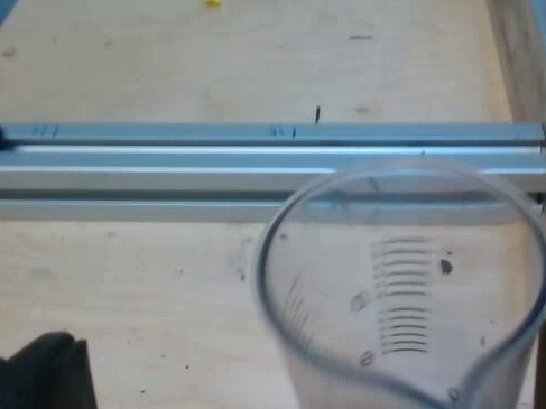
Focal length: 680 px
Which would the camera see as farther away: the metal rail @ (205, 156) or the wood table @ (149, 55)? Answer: The wood table
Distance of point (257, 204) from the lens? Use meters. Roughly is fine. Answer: About 0.27 m
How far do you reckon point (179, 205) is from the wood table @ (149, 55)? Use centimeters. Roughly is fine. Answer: About 12 cm
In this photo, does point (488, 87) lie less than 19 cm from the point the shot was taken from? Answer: No
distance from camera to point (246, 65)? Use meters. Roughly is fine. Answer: About 0.36 m
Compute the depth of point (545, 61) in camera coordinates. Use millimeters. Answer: About 271 mm
